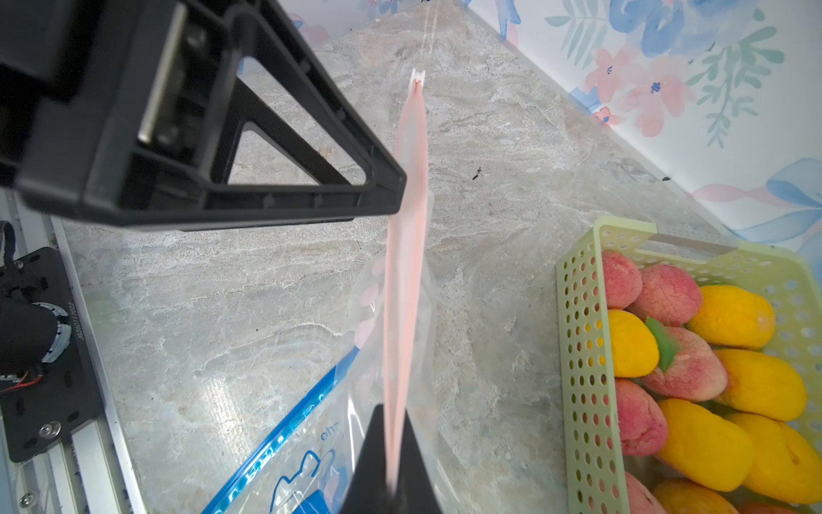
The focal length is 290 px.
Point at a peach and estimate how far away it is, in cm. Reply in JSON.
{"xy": [695, 377], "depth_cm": 26.4}
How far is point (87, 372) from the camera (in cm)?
28.3
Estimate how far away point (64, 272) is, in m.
0.323
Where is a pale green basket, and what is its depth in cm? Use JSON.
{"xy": [586, 393], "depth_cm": 26.6}
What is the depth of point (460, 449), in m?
0.284
